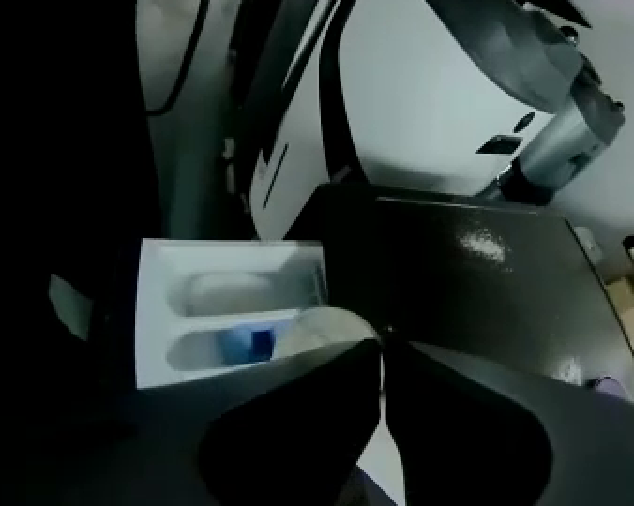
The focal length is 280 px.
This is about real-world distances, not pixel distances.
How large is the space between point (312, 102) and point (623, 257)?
1.443m

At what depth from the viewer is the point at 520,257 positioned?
306mm

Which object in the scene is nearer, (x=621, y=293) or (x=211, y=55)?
(x=621, y=293)

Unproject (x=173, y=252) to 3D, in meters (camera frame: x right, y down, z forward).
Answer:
(-0.119, 0.002, 0.236)

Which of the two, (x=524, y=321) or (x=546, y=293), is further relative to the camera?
(x=546, y=293)

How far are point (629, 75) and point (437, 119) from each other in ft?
4.285

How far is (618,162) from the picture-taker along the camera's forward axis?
0.773 m

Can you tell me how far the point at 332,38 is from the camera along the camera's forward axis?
42.4cm

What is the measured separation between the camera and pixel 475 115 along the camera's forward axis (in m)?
0.359

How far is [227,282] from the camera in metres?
0.262

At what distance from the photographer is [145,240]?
229 millimetres

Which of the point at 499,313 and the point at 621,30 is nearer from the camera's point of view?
the point at 499,313

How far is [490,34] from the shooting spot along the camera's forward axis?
0.844ft

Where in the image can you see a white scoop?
(321, 332)

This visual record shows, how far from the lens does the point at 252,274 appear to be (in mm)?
277

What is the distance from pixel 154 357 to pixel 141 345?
12mm

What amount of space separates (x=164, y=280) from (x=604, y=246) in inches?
62.16

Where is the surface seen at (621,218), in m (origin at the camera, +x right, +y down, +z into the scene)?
(1.332, -0.098, 0.805)
